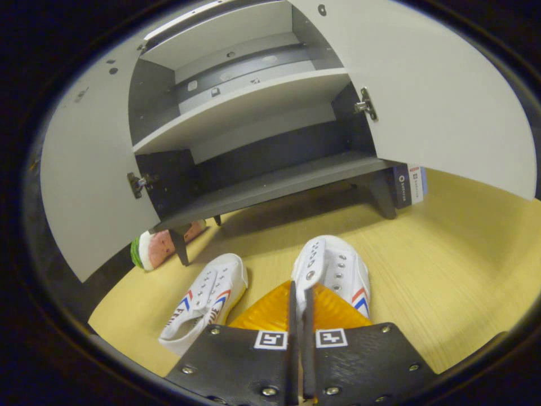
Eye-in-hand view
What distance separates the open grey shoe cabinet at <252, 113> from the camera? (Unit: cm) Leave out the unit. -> 36.2
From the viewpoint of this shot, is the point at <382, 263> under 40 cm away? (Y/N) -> Y
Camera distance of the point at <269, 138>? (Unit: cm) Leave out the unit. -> 49.7
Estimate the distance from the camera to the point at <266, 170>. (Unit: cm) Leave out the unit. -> 53.4
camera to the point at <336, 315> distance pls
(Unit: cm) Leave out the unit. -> 8.2
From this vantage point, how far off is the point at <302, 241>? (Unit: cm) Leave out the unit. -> 31.6
